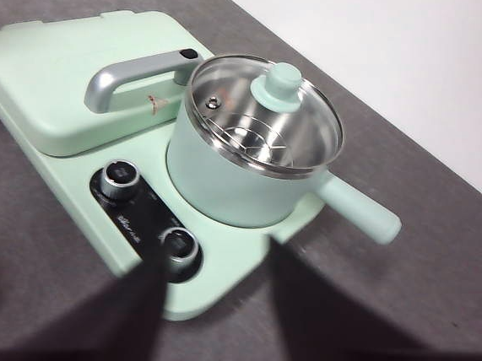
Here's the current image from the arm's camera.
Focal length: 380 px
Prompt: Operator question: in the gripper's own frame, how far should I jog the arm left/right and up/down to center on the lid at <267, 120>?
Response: 4.8 cm right, 3.0 cm down

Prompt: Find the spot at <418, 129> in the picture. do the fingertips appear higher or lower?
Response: lower

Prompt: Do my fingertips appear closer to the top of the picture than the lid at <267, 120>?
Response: no

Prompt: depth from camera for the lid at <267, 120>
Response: 37.8 cm

